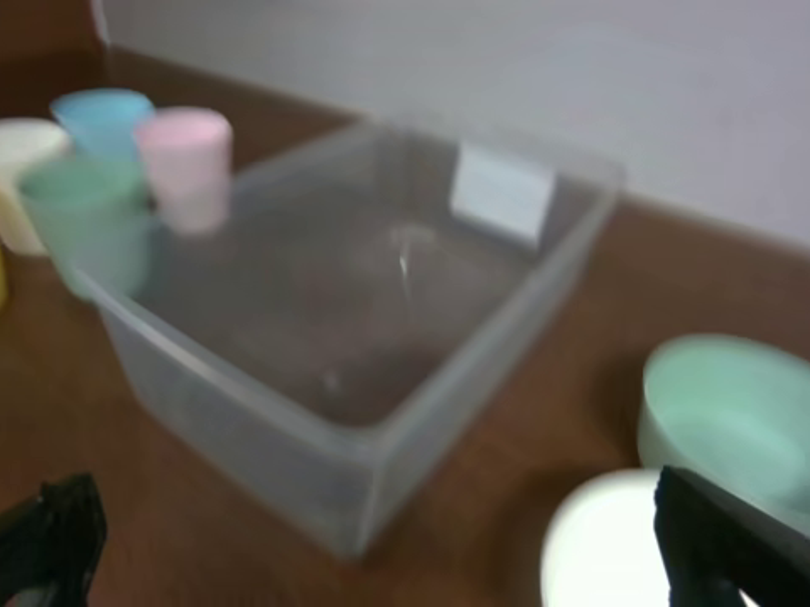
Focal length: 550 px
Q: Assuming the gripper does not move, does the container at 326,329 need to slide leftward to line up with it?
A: no
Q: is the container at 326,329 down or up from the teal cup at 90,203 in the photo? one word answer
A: down
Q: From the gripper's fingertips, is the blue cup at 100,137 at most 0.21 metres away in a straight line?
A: no
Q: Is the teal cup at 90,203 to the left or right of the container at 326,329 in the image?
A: left
